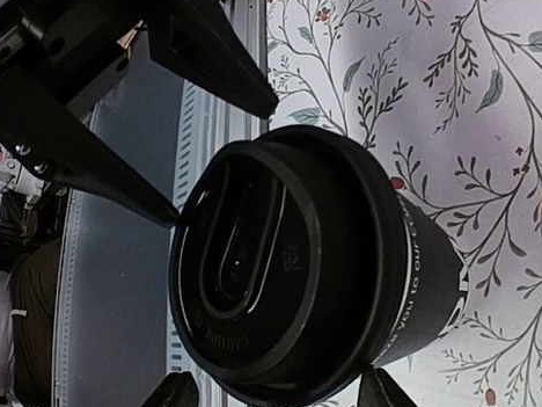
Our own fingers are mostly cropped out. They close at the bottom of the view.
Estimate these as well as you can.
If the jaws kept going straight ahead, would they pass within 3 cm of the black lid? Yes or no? Yes.
